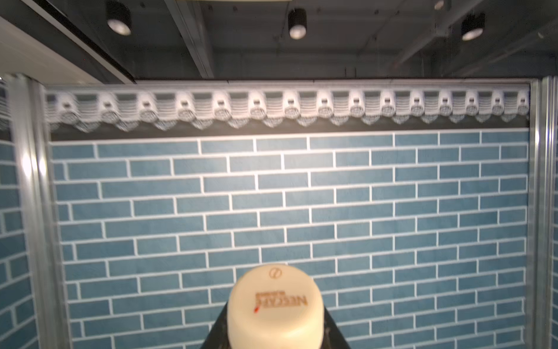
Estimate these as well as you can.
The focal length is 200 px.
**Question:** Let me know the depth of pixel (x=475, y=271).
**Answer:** About 55.1cm

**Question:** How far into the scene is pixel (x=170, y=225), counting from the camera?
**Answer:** About 43.9cm

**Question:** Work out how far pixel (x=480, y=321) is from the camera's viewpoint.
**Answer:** About 55.2cm

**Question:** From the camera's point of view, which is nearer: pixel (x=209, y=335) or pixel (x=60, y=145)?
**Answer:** Pixel (x=209, y=335)

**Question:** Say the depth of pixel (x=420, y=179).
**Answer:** About 52.3cm

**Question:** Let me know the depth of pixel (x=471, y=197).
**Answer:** About 54.7cm

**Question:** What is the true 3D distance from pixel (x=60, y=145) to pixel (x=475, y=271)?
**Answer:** About 106.1cm

